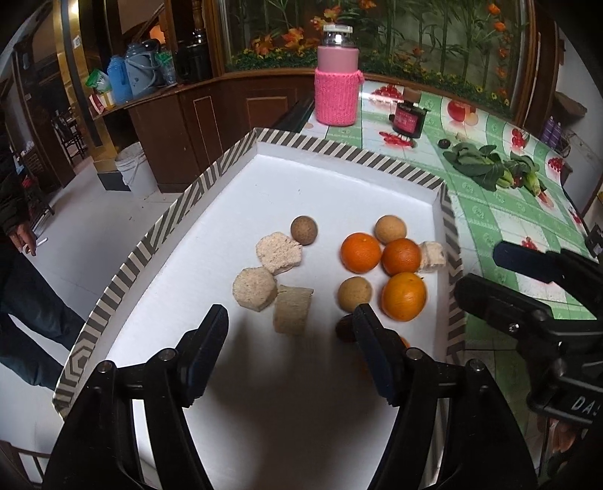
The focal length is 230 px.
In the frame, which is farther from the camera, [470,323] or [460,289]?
[470,323]

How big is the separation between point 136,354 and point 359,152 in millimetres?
271

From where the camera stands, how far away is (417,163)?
0.288 m

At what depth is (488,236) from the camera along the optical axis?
0.200m

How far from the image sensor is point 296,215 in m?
0.208

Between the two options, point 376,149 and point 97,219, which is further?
point 97,219

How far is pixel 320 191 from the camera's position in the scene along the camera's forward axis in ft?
0.757

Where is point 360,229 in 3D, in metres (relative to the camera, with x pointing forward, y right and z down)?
(0.200, 0.062, -0.016)

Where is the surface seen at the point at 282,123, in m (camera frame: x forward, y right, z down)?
(0.364, -0.014, -0.215)

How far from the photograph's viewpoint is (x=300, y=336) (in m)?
0.143

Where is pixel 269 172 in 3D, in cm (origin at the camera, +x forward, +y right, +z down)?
(24.7, -2.4, -8.2)

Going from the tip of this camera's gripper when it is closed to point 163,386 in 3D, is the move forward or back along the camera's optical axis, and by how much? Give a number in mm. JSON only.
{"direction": "back", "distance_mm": 76}

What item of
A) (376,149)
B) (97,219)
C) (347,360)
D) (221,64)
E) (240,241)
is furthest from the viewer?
(97,219)

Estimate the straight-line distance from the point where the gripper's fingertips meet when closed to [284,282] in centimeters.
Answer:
3.8

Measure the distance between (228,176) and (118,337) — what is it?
183 mm

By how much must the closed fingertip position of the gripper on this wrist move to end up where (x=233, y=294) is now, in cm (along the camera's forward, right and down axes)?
(1.6, -3.7, -0.4)

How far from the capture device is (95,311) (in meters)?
0.106

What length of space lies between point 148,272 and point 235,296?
0.242 ft

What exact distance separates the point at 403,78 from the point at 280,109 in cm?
69.3

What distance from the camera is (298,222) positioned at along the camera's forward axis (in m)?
0.179

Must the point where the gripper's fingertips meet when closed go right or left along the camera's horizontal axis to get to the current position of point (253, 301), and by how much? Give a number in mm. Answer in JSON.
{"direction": "left", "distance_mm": 24}

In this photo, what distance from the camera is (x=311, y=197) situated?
224 millimetres

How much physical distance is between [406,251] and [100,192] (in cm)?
250.6

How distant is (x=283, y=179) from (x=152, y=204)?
154.5 cm

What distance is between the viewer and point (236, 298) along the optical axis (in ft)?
0.478

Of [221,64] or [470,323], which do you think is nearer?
[470,323]

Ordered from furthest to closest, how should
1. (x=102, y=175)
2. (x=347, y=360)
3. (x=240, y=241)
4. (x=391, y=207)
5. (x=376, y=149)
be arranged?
(x=102, y=175)
(x=376, y=149)
(x=391, y=207)
(x=240, y=241)
(x=347, y=360)
